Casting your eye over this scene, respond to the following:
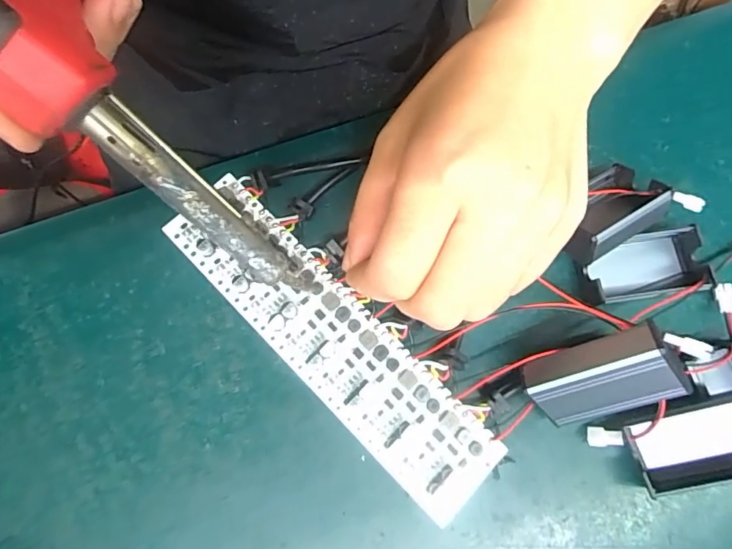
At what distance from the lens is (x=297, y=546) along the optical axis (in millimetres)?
206

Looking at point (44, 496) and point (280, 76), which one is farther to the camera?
point (280, 76)

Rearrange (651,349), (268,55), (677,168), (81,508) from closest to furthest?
(651,349), (81,508), (677,168), (268,55)

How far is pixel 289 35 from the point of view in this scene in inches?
11.75

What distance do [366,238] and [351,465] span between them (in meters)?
0.097

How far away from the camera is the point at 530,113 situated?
158 millimetres

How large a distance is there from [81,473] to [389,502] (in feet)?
0.426

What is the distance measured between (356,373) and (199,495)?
0.266 ft

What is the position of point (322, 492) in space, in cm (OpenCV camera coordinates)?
(-1.8, 9.1, 21.0)

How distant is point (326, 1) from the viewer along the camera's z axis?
11.20 inches

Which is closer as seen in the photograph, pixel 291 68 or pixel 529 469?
pixel 529 469

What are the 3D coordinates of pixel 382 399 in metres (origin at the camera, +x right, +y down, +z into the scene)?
(0.007, 0.053, 0.213)

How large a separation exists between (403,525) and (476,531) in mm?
30

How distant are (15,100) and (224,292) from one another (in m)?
0.108

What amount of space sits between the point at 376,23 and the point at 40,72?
240mm

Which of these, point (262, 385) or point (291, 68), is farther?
point (291, 68)

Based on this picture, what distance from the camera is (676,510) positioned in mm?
212

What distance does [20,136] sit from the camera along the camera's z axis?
0.147 metres

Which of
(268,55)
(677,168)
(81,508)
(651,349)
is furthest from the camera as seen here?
(268,55)

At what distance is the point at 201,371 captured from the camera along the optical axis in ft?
0.715

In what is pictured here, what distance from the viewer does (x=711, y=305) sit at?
0.231 meters

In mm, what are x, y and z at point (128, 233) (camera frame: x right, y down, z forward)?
(-111, -19, 227)

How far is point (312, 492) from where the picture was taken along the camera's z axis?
0.690 feet
